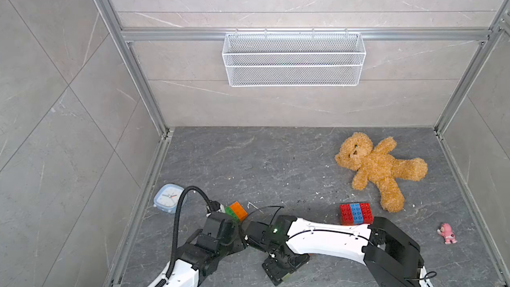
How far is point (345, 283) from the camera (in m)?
0.840
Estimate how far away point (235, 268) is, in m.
0.865
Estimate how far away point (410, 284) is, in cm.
50.5
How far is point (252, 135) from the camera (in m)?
1.212
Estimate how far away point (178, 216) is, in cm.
63.3
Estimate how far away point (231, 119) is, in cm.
123.4
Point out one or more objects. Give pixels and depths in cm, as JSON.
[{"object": "pink small toy", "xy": [445, 229], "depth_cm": 91.7}, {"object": "white wire mesh basket", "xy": [333, 62], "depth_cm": 90.0}]
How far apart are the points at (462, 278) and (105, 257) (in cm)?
107.8
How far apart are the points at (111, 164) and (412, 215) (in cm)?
98.7
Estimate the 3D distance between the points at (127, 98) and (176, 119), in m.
0.235
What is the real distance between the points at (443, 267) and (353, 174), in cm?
39.7
